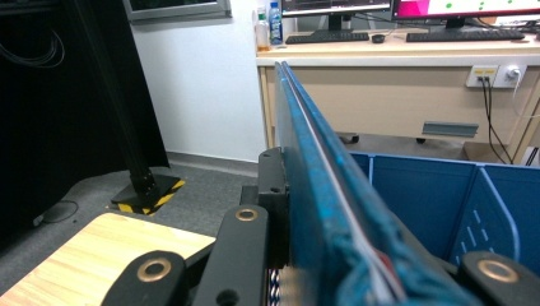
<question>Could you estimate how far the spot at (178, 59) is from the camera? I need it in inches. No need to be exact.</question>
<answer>61 in</answer>
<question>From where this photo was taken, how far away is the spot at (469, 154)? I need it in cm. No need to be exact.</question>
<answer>170 cm</answer>
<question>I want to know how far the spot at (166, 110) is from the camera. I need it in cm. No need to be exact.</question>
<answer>178 cm</answer>
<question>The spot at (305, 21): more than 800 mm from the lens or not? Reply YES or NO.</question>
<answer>YES</answer>
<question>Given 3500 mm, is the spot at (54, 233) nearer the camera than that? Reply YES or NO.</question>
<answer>YES</answer>
